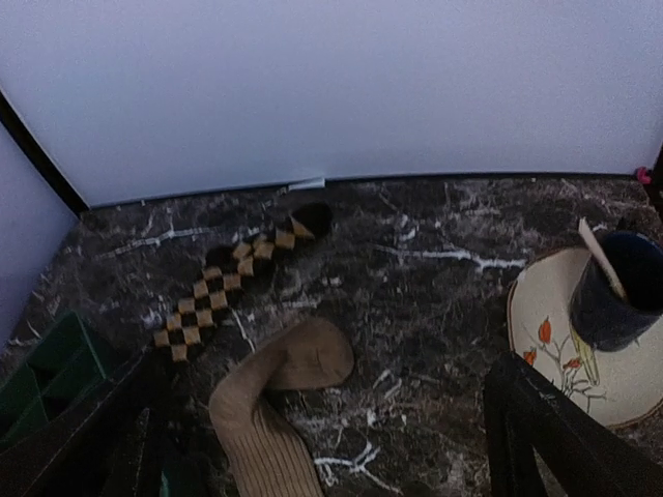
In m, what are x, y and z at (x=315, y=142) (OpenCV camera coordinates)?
(-0.008, -0.154, 0.496)

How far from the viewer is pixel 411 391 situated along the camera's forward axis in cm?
31.0

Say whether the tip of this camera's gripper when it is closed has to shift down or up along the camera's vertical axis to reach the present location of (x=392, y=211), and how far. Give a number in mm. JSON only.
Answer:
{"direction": "up", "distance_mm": 80}

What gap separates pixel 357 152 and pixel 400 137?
0.068 meters

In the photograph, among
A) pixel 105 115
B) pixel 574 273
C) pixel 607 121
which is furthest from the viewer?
pixel 105 115

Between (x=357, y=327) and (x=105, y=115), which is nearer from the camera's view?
(x=357, y=327)

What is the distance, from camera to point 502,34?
319 mm

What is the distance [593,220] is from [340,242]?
1.110ft

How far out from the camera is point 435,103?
1.352ft

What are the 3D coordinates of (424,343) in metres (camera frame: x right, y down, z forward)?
(0.103, 0.094, 0.337)

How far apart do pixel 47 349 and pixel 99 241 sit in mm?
292

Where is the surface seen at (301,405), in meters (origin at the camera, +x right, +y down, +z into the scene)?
(-0.019, 0.154, 0.328)

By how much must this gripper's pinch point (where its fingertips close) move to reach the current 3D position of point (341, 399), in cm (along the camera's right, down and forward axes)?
(1.8, 11.5, 24.2)

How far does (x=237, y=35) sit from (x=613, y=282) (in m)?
0.485

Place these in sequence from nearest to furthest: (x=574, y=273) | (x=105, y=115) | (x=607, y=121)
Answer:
(x=574, y=273), (x=607, y=121), (x=105, y=115)

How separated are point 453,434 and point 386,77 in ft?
1.308

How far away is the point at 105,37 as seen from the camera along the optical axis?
386mm

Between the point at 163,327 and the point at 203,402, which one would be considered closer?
the point at 203,402

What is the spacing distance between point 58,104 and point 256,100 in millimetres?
397

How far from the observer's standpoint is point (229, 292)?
0.434 meters

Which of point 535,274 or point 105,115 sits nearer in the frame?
point 535,274

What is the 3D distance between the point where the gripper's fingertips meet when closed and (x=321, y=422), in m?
0.268

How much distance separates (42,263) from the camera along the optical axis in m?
0.648

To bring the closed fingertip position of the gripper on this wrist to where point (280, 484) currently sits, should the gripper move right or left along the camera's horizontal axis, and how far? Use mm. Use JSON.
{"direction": "left", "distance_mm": 39}

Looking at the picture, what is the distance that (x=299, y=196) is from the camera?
52.8 centimetres

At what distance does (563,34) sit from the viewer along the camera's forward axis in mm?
295

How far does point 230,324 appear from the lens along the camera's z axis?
41.2 centimetres
